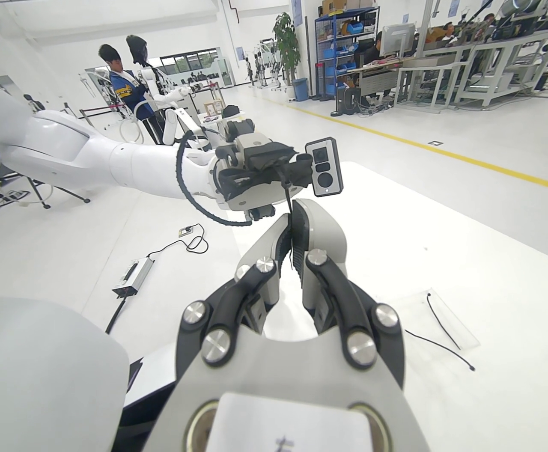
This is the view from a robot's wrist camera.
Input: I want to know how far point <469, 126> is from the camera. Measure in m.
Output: ~2.453 m
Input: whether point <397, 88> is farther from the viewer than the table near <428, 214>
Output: Yep
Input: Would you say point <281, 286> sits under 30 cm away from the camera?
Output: Nope
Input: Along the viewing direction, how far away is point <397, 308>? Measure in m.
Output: ~0.367 m
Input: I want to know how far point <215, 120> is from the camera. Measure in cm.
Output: ~242.3 cm
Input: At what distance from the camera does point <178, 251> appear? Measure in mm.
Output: ~1511 mm
